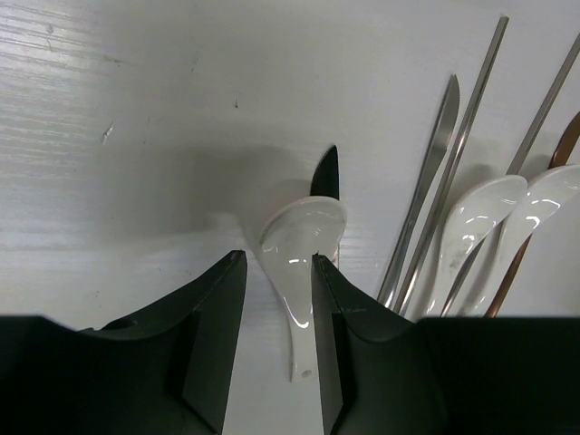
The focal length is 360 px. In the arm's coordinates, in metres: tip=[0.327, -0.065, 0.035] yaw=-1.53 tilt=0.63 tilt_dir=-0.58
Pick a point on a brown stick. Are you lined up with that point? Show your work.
Brown stick: at (568, 140)
Going straight down, the gripper lands at: (266, 249)
Error right in the picture: about 0.209 m
Error up in the picture: about 0.037 m
Picture right, in the arm's axes = (cos(yaw), sin(yaw)) = (cos(-1.53), sin(-1.53)) = (0.041, -0.999)
Picture up, in the arm's axes = (-sin(yaw), cos(yaw)) = (0.999, 0.041)
Move = error right * picture right + error up * picture up = 0.209 * (0.041, -0.999) + 0.037 * (0.999, 0.041) = (0.046, -0.207) m
Goal = tip + move = (0.327, -0.065) + (0.046, -0.207) = (0.373, -0.272) m
Length of the move = sqrt(0.046^2 + (-0.207)^2) = 0.212 m
Lined up (within 0.02 m)? 0.212 >= 0.02, so no
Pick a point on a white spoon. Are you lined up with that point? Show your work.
White spoon: at (488, 203)
Going straight down, the gripper lands at: (266, 249)
Error right in the picture: about 0.128 m
Error up in the picture: about 0.008 m
Picture right, in the arm's axes = (cos(yaw), sin(yaw)) = (cos(-1.53), sin(-1.53)) = (0.041, -0.999)
Picture up, in the arm's axes = (-sin(yaw), cos(yaw)) = (0.999, 0.041)
Move = error right * picture right + error up * picture up = 0.128 * (0.041, -0.999) + 0.008 * (0.999, 0.041) = (0.013, -0.128) m
Goal = tip + move = (0.327, -0.065) + (0.013, -0.128) = (0.340, -0.193) m
Length of the move = sqrt(0.013^2 + (-0.128)^2) = 0.129 m
Lined up (within 0.02 m)? 0.129 >= 0.02, so no
